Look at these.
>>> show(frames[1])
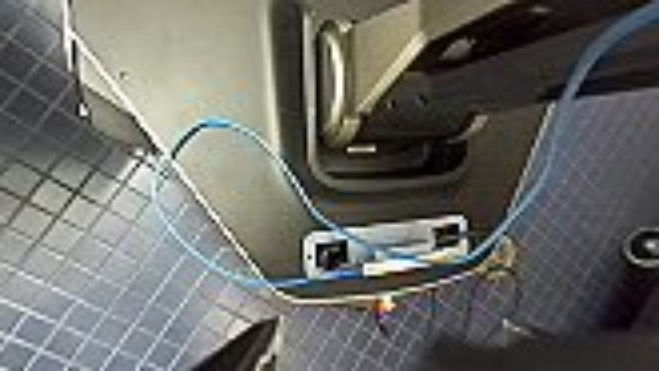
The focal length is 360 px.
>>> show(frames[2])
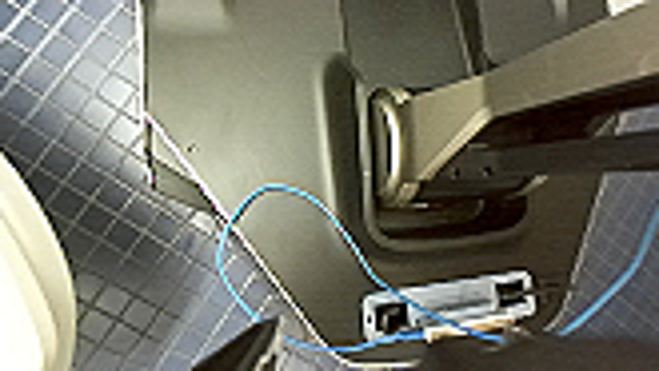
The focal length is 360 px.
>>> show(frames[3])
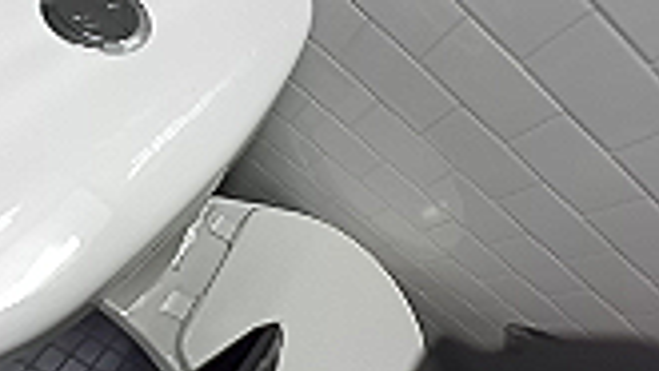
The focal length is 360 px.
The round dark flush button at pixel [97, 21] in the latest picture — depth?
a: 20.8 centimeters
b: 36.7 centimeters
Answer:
a
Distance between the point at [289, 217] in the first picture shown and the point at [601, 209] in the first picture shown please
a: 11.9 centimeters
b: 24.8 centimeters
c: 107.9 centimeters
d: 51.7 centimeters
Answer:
c
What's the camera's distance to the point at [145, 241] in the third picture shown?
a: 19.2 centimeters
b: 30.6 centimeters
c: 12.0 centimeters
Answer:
a
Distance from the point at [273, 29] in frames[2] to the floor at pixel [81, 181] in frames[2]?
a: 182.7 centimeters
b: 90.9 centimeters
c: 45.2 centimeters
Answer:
c
